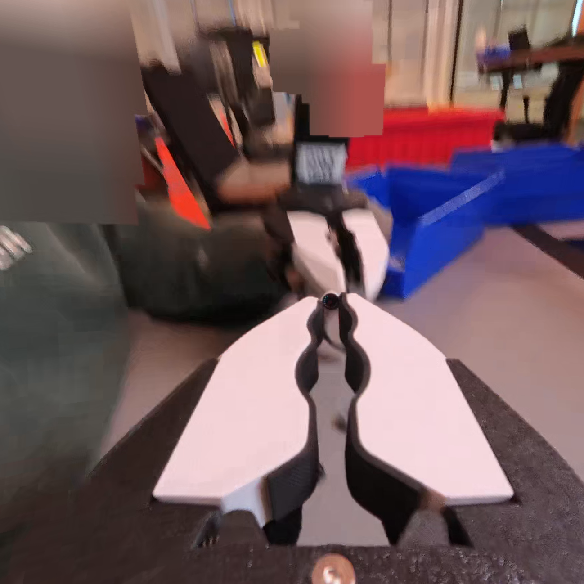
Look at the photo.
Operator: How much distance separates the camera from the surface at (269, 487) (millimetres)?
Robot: 64 mm
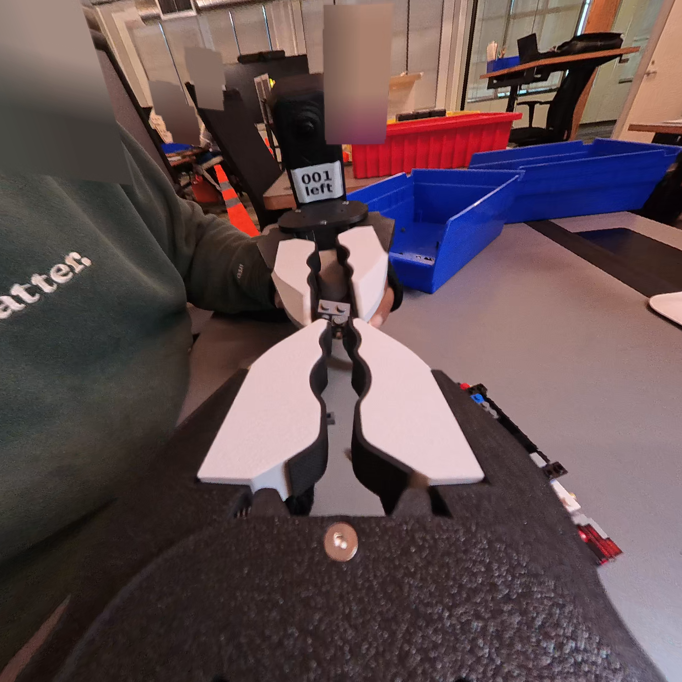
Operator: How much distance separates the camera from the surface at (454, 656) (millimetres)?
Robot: 38 mm
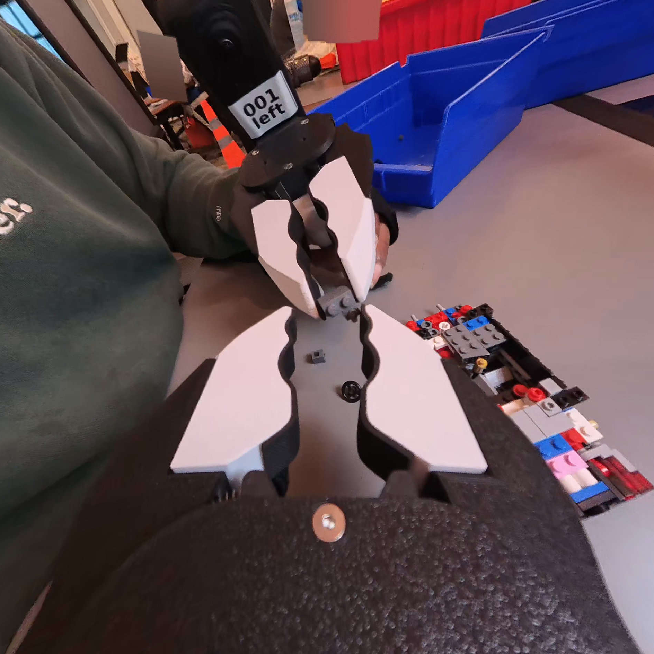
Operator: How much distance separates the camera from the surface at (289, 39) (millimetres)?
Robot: 1460 mm
